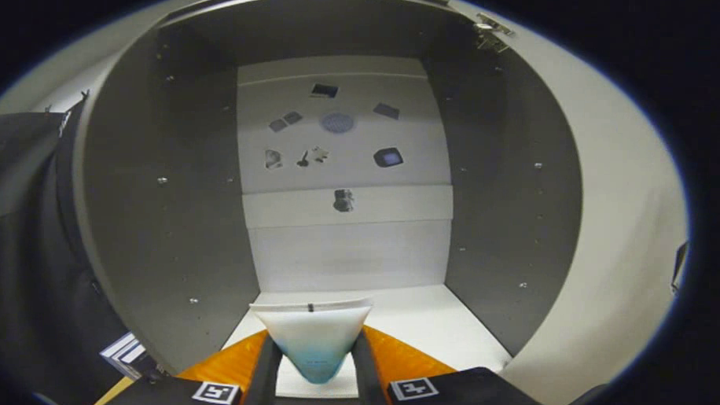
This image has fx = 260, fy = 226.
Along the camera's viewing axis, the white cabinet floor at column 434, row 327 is 33.5 cm out.
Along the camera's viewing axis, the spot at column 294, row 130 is 43.8 cm out.
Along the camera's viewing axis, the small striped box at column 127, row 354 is 23.1 cm out.
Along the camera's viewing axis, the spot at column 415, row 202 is 45.6 cm out.
